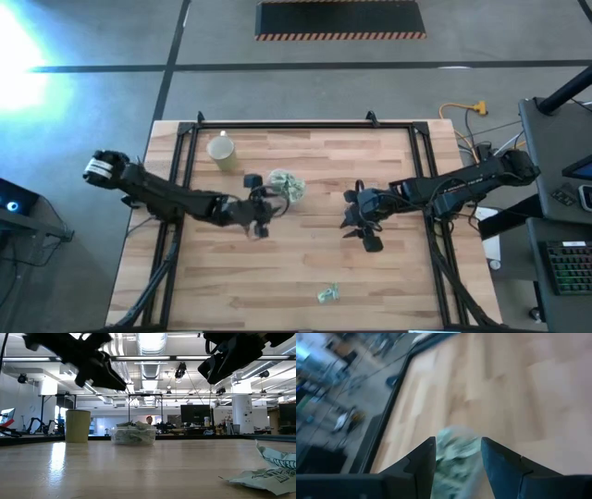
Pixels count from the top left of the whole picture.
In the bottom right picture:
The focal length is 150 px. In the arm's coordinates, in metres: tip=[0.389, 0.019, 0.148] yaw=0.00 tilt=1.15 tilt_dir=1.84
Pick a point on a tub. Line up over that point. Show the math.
Tub: pixel (455, 450)
Going straight down, the gripper lands at: (507, 491)
Gap right in the picture ≈ -0.048 m
Gap up in the picture ≈ 0.049 m
Picture right, in the arm's axes = (cos(yaw), sin(yaw)) = (cos(0.00), sin(0.00)) = (1.000, 0.000)
Picture up, in the arm's axes = (-sin(yaw), cos(yaw)) = (0.000, 1.000)
Move = gap right × picture right + gap up × picture up = -0.048 × (1.000, 0.000) + 0.049 × (0.000, 1.000) = (-0.048, 0.049) m
New position = tip + move = (0.389, 0.019) + (-0.048, 0.049) = (0.341, 0.068) m
Distance to move = √((-0.048)² + 0.049²) = 0.069 m
Lined up before moving (within 0.02 m)? 0.069 ≥ 0.02, so no
